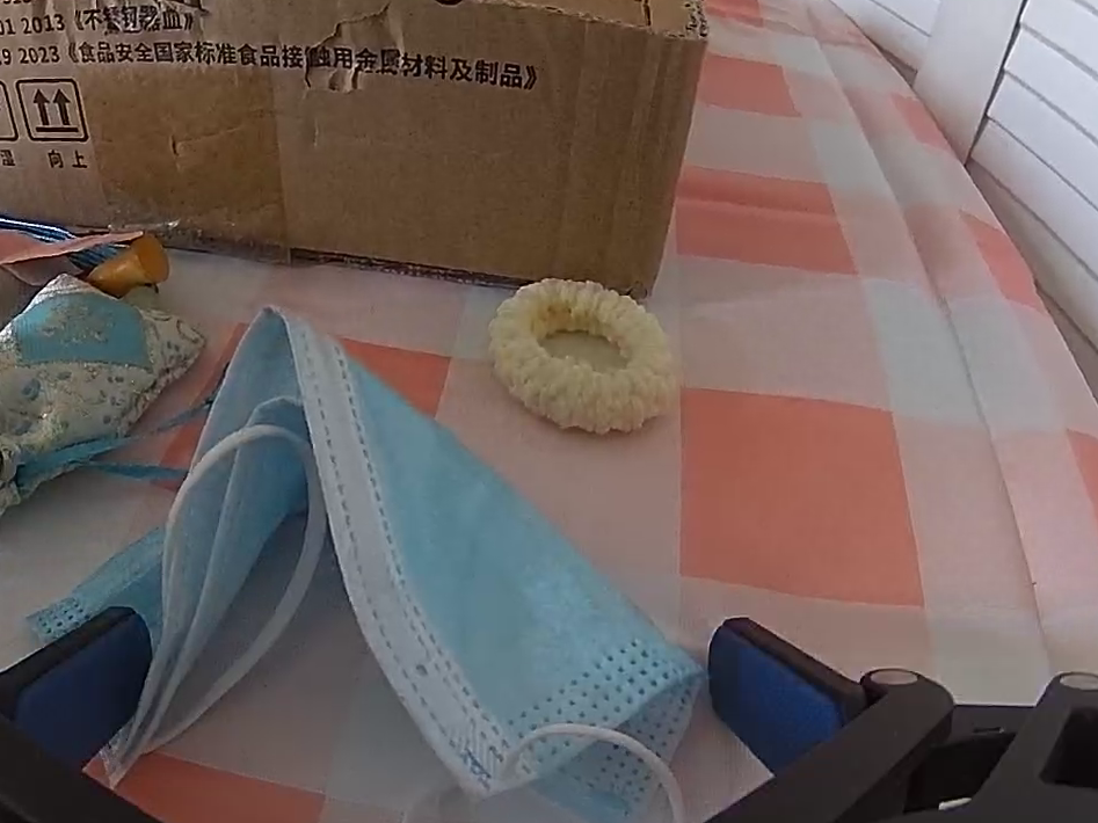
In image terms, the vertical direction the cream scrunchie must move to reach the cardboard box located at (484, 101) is up.
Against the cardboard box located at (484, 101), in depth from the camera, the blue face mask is closer.
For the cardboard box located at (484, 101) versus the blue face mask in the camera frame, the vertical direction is up.
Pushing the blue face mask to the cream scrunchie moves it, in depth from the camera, farther
